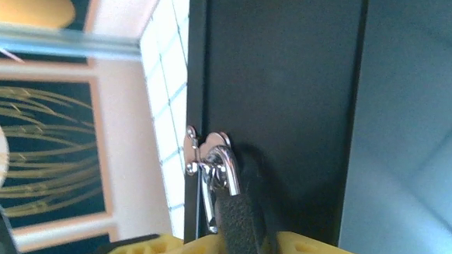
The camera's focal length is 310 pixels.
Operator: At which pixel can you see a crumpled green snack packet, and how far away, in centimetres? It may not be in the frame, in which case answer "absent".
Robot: absent
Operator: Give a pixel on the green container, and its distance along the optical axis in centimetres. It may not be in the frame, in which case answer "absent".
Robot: absent
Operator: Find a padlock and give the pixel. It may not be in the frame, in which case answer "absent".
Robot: (x=241, y=223)
